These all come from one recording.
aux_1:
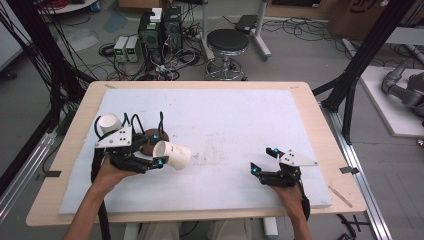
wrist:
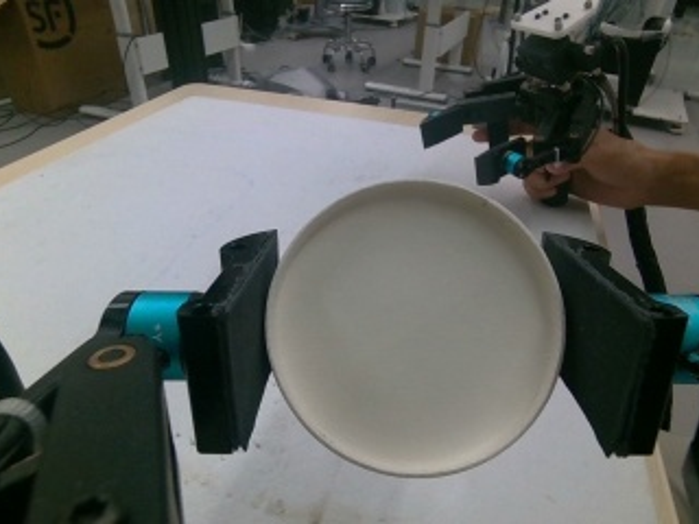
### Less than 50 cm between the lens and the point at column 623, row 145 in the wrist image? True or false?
true

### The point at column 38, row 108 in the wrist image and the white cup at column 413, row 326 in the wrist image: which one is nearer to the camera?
the white cup at column 413, row 326 in the wrist image

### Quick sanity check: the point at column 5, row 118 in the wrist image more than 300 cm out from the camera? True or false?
false

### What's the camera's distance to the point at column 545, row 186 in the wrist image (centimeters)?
40.5 cm

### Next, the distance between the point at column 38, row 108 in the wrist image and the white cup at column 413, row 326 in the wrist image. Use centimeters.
260.3 cm

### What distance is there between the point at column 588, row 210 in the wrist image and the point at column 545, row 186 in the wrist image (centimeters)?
6.6 cm

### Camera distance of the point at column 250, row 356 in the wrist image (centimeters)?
8.6 cm

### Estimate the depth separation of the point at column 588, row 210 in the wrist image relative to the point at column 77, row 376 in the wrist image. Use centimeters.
37.1 cm

